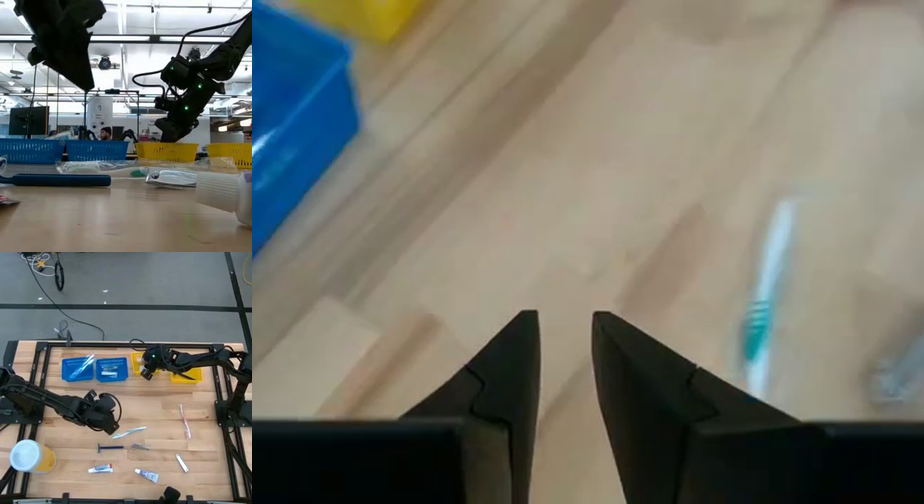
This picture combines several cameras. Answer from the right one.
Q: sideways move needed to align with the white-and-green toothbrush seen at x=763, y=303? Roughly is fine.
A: With respect to the gripper tips, the lateral displacement of the white-and-green toothbrush seen at x=763, y=303 is 112 millimeters to the right.
